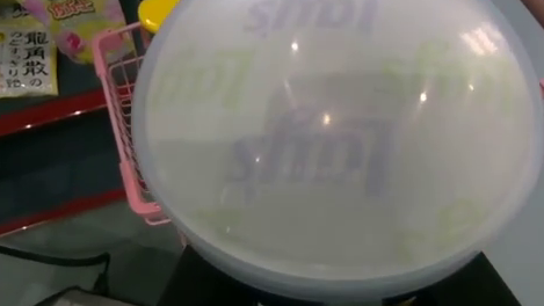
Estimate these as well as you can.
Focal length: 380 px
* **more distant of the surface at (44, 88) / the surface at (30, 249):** The surface at (30, 249)
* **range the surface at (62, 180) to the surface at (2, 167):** 17.1 centimetres
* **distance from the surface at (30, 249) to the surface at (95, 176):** 28.8 centimetres
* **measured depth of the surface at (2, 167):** 112.1 centimetres
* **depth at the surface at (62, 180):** 111.7 centimetres
